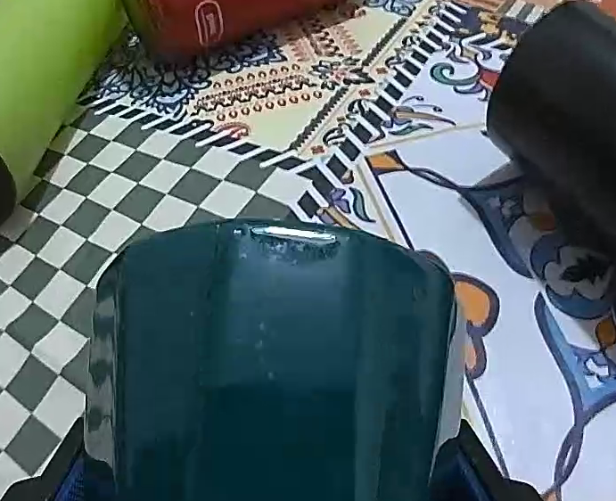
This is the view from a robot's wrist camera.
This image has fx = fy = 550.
> What is the direct line distance between the dark teal cup at (266, 416) and the spot at (531, 256) (cm)?
12.3 centimeters
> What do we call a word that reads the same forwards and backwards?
A palindrome
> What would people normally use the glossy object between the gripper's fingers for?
Holding drinks
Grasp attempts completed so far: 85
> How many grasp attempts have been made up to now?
85 attempts
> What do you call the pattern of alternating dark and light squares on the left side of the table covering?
Checkered
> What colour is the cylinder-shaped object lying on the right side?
Black
